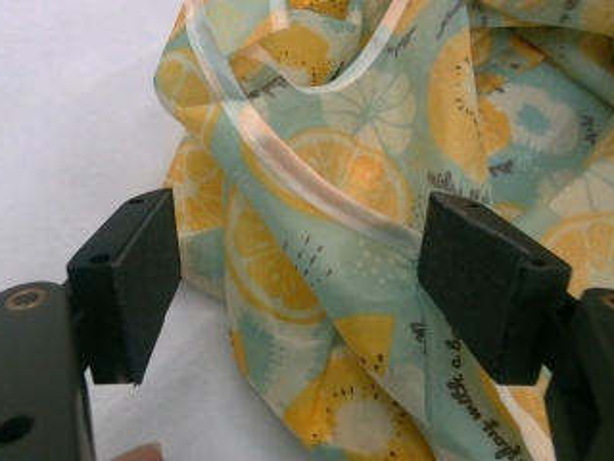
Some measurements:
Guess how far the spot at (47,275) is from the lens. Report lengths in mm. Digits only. 137
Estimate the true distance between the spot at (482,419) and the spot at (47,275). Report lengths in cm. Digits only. 13.9
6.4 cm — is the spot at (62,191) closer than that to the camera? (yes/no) No
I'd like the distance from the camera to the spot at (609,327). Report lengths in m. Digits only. 0.065
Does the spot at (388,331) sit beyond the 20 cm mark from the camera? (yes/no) No
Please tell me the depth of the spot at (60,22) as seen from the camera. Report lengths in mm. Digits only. 197
